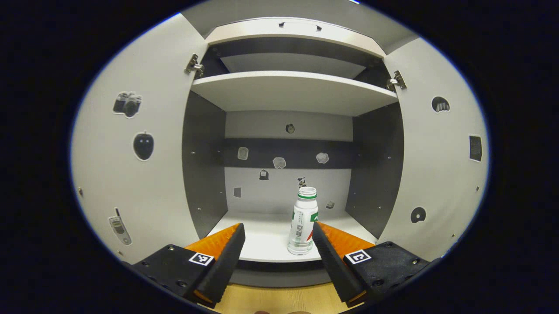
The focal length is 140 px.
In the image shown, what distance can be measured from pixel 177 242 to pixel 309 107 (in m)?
0.54

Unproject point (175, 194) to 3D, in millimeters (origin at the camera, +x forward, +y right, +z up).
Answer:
(190, -184, -72)

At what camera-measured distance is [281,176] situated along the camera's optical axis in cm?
50.5

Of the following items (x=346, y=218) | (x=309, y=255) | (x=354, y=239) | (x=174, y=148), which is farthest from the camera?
(x=346, y=218)

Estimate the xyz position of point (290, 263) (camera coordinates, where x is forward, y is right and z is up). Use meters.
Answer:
(0.254, 0.028, -0.298)

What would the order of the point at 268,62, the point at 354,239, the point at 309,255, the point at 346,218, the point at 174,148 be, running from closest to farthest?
the point at 354,239, the point at 174,148, the point at 309,255, the point at 268,62, the point at 346,218

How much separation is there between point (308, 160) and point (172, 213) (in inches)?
17.92

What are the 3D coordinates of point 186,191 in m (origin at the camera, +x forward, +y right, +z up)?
(0.236, -0.192, -0.077)

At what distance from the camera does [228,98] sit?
34.2cm

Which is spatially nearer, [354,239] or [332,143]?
[354,239]

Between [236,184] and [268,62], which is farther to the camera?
[236,184]

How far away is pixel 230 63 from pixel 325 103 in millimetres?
347

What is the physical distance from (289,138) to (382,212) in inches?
16.35

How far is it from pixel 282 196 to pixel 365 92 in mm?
472

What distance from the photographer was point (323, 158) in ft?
1.65

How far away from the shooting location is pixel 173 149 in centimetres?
19.0

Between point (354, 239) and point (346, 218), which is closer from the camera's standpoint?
point (354, 239)

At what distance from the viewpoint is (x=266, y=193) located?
0.51 metres

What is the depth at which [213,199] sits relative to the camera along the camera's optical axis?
15.32 inches

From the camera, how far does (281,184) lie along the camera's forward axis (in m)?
0.51

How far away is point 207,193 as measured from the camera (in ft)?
1.14

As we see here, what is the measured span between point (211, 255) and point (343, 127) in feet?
1.86

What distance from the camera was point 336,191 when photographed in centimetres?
51.4
